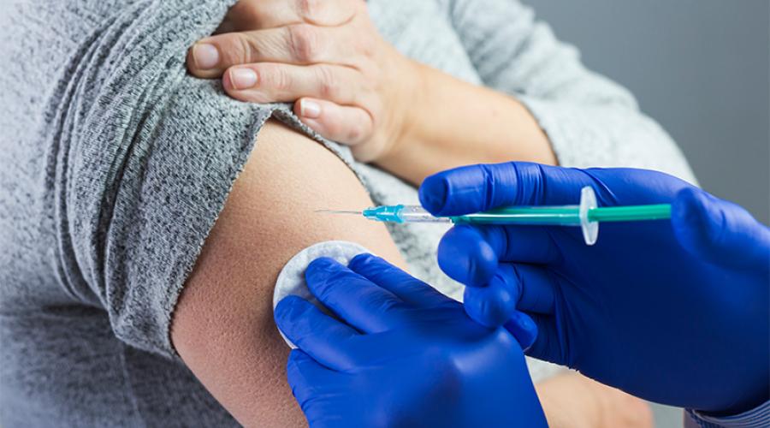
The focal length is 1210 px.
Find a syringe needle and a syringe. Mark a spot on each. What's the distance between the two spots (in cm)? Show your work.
Syringe needle: at (340, 211), depth ≈ 55.4 cm
Syringe: at (527, 215), depth ≈ 48.9 cm
Offset across the image ≈ 7.8 cm
Depth offset = 55.4 - 48.9 = 6.5 cm
Total distance = √(offset across the image² + depth offset²) = √(7.8² + 6.5²) = 10.2 cm
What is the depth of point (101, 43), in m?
0.57
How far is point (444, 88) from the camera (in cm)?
70.7
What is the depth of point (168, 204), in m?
0.55
